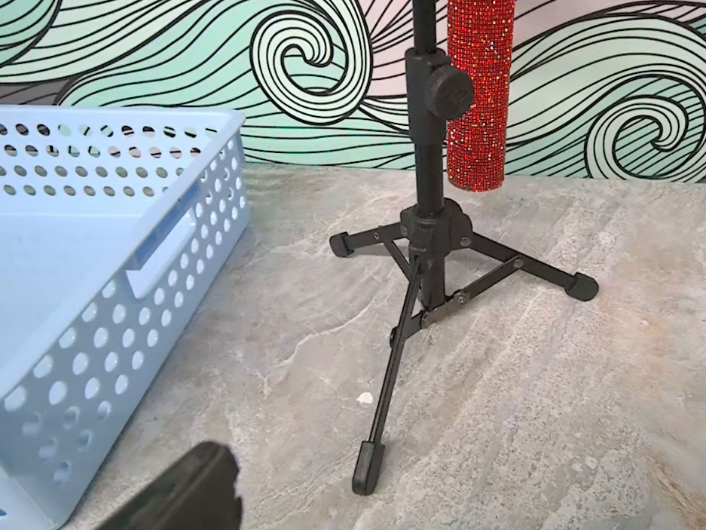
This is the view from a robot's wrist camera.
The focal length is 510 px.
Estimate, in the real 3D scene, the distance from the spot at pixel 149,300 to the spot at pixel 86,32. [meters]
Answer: ~0.326 meters
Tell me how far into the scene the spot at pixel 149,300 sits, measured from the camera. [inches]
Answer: ~12.7 inches
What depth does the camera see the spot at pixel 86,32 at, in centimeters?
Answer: ~52.9 centimeters
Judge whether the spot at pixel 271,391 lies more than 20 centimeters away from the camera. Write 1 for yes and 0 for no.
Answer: 1
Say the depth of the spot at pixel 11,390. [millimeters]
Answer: ~237 millimeters
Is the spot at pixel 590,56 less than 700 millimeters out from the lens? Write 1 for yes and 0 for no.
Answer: 1
